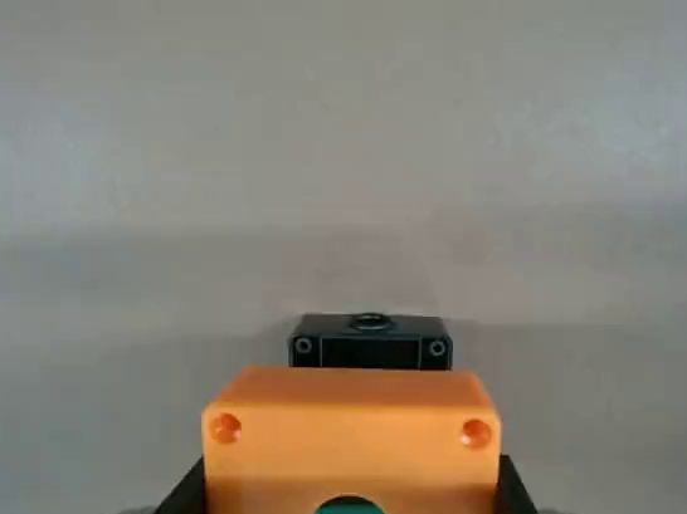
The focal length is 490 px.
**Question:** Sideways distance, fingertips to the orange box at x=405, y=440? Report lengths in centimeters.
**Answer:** 1.4cm to the right

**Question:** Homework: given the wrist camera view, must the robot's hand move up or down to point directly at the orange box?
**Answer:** Up

